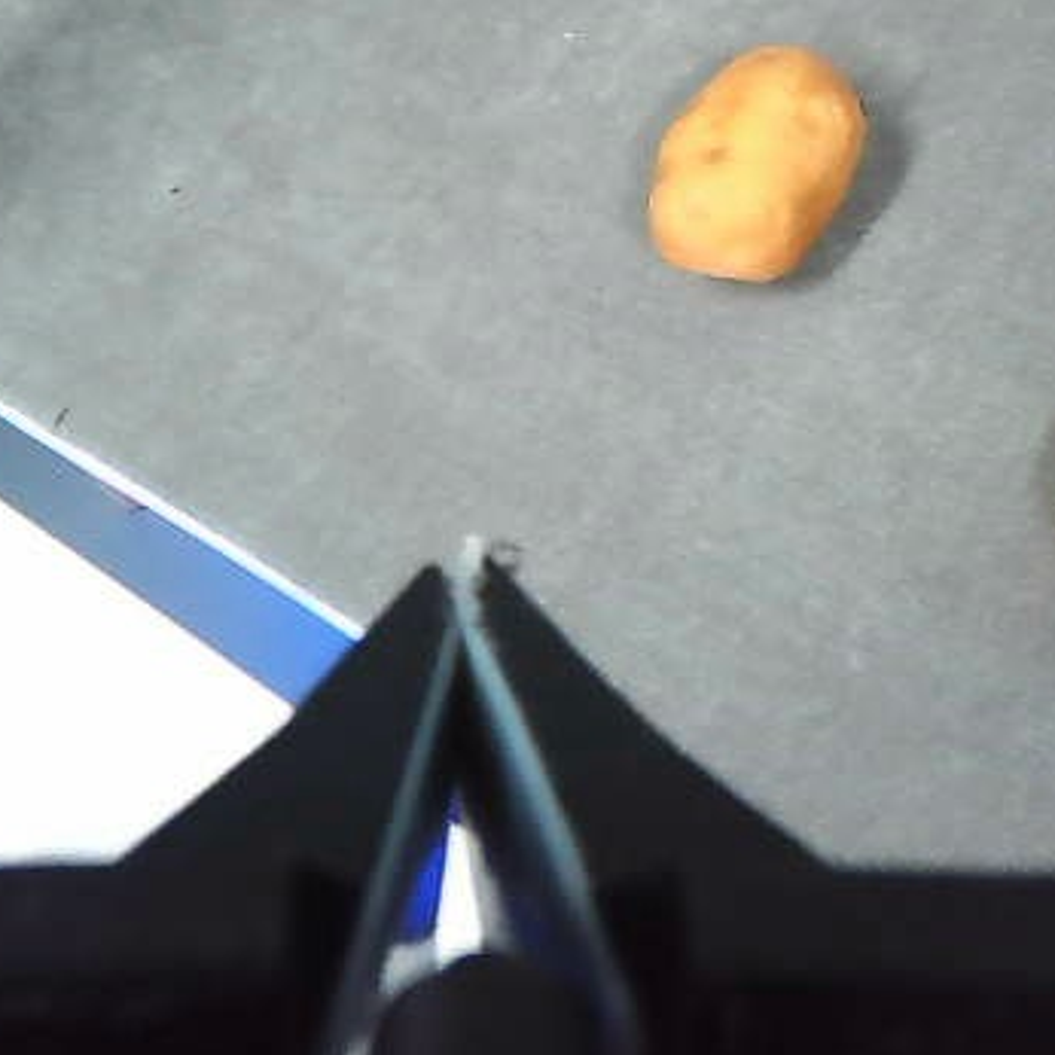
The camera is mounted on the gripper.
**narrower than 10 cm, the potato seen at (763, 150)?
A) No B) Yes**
B)

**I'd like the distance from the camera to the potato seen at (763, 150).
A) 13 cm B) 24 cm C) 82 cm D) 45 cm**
D)

